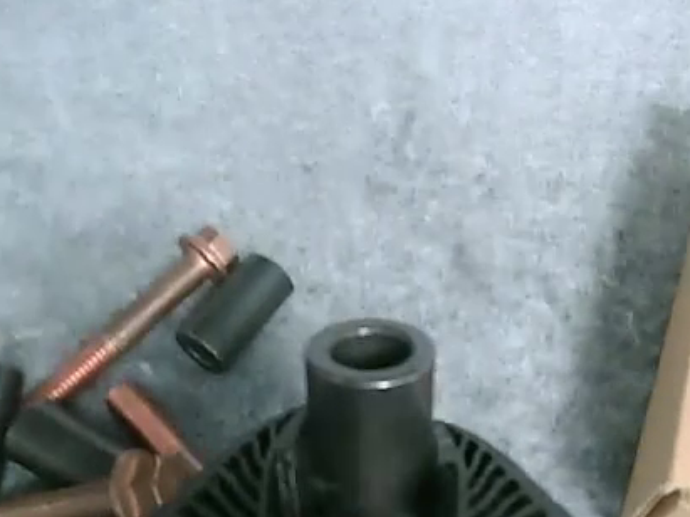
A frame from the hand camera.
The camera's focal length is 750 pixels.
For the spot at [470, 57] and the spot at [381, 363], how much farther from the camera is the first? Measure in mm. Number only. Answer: 184
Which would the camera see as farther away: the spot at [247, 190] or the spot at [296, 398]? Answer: spot at [247, 190]
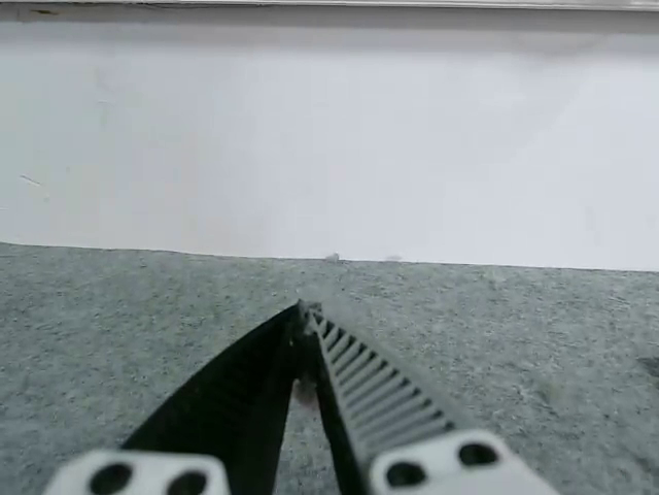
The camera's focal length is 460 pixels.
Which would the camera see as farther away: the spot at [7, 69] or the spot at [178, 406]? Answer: spot at [7, 69]
